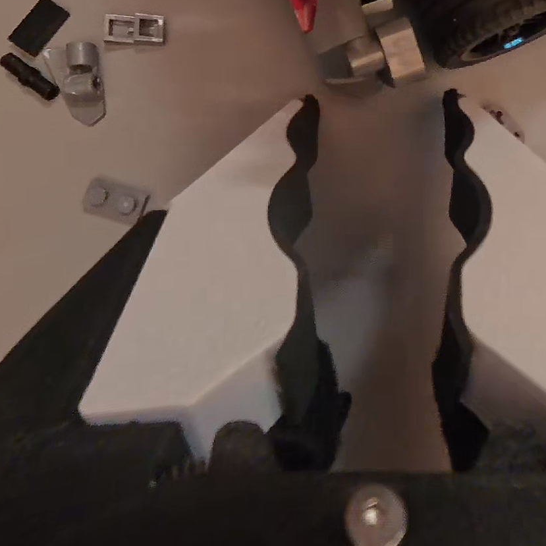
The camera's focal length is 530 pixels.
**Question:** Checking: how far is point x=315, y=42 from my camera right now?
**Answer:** 0.112 metres

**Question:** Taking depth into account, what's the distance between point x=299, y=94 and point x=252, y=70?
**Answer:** 0.015 metres

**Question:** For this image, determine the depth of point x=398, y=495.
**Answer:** 0.056 metres

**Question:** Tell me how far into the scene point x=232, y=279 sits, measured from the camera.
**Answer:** 0.084 metres

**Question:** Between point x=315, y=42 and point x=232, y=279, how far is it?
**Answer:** 0.060 metres

